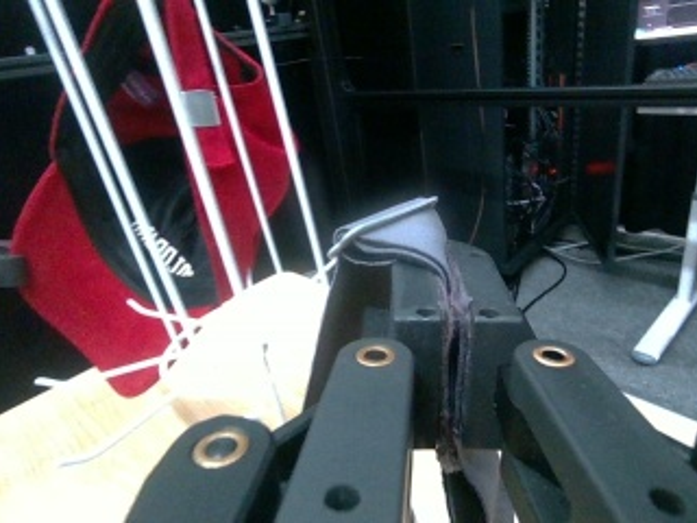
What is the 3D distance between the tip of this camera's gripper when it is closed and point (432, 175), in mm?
1659

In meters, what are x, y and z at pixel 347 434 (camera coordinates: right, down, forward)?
(0.000, 0.021, 0.057)

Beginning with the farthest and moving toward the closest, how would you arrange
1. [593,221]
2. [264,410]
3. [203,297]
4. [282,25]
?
1. [593,221]
2. [282,25]
3. [264,410]
4. [203,297]

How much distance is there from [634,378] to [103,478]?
1.293 m

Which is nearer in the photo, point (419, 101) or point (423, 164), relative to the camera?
point (419, 101)

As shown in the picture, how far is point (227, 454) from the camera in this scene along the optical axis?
0.189 ft

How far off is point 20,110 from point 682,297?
1875 mm

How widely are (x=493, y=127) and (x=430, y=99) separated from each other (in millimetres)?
342

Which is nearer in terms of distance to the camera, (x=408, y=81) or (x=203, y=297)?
(x=203, y=297)

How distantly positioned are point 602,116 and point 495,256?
58.8cm

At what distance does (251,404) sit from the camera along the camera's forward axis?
0.525 m

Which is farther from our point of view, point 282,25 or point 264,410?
point 282,25

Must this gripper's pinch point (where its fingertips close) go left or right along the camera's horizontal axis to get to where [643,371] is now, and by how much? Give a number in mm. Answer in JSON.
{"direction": "right", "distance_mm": 813}

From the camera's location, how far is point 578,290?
66.13 inches

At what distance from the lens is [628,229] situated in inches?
76.21

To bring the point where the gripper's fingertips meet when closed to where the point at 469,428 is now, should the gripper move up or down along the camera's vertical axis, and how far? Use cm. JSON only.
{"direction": "down", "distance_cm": 2.3}

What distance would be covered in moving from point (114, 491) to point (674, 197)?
2.050 meters

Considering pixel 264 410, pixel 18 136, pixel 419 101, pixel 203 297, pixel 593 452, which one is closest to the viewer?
pixel 593 452

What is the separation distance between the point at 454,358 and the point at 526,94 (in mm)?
1093

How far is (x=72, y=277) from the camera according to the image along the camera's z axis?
0.393 meters

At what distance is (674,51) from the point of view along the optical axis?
50.85 inches

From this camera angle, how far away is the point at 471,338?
79 millimetres

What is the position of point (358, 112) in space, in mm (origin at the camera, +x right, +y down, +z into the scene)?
(37, -509, 1614)

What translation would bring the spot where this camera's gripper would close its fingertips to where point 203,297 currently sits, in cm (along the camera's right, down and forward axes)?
(-13.3, 2.2, 27.8)

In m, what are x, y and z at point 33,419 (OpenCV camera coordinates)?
(-0.358, 0.181, 0.571)

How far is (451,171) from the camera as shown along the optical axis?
1.651 m

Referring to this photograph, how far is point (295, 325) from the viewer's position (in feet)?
2.145
